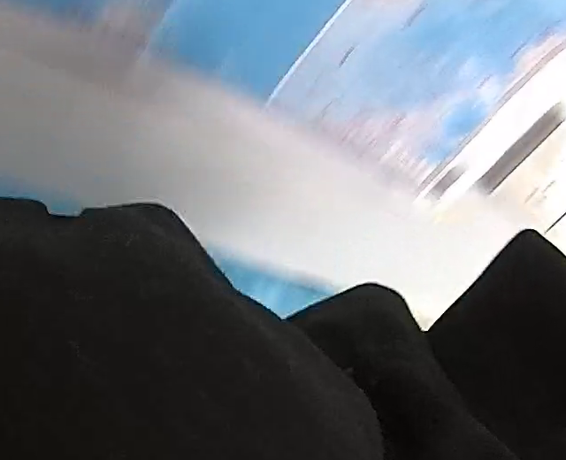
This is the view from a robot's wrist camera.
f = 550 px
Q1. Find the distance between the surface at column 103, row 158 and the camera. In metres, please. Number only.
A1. 0.287

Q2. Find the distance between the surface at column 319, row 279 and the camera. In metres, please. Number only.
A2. 0.399

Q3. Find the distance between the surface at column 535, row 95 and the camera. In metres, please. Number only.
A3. 0.309

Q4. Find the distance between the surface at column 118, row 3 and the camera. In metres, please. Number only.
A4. 0.223

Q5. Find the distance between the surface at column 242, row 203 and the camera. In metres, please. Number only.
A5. 0.333

